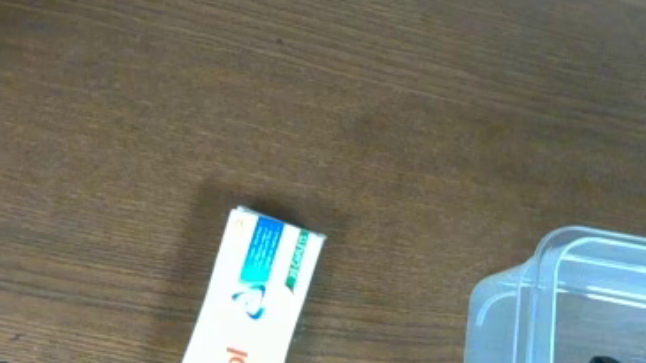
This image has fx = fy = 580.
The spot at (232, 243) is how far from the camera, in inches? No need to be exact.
11 in or so.
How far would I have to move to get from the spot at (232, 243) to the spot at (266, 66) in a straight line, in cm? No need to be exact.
About 12 cm apart.
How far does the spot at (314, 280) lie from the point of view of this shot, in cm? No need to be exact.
The camera is 32 cm from the spot at (314, 280).
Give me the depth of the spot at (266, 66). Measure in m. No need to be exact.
0.36 m from the camera.
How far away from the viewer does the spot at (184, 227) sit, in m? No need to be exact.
Its depth is about 0.32 m.
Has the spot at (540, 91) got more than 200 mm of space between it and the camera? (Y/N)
Y
